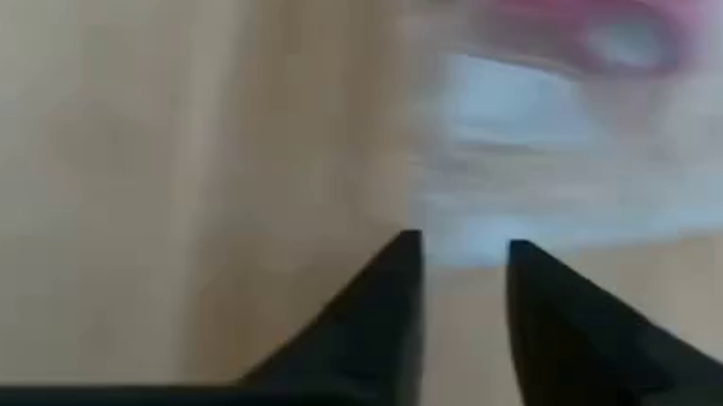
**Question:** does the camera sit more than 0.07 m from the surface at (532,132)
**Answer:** yes

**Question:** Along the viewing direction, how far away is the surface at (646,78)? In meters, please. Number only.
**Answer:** 0.170

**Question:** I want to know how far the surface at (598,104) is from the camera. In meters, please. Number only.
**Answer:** 0.164

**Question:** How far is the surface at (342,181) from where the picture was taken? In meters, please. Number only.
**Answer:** 0.143

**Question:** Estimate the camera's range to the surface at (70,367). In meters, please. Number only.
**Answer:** 0.126

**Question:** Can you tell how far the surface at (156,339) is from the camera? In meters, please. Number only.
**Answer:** 0.130

